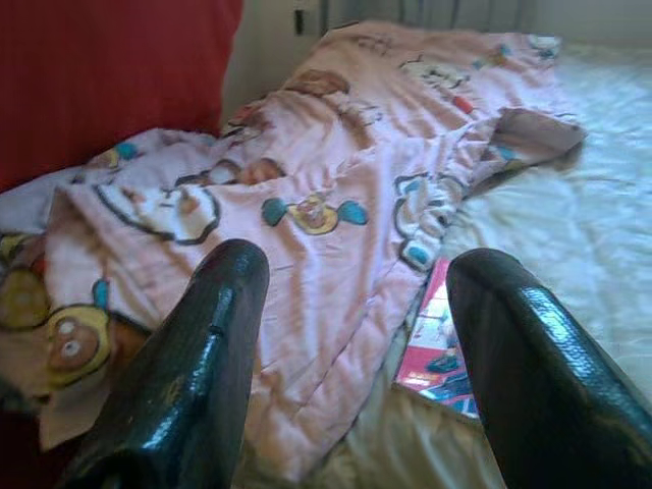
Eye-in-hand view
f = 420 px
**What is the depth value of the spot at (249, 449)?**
40.7 centimetres

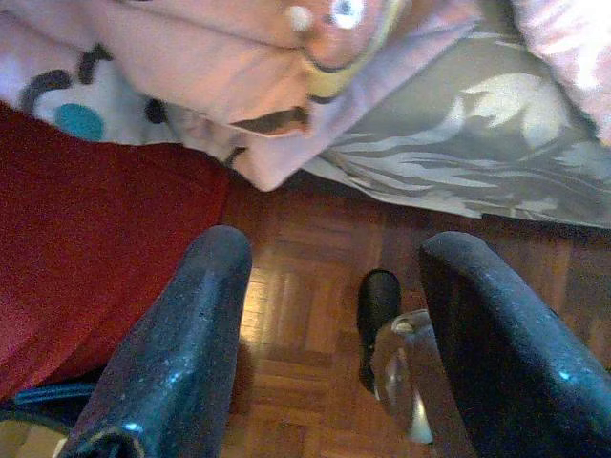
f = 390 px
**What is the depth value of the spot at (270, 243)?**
64.6 centimetres

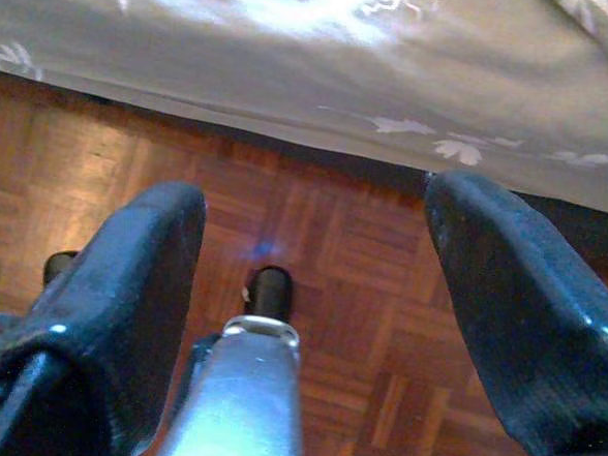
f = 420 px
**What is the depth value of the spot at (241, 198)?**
68.1 centimetres

